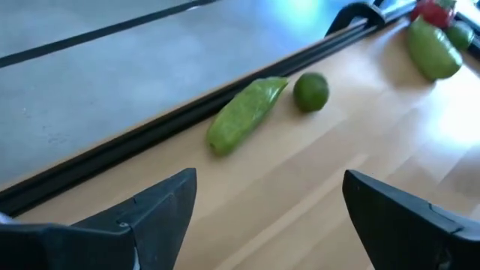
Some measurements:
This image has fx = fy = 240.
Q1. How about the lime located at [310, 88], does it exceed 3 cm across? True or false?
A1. True.

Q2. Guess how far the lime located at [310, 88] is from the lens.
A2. Around 32 cm.

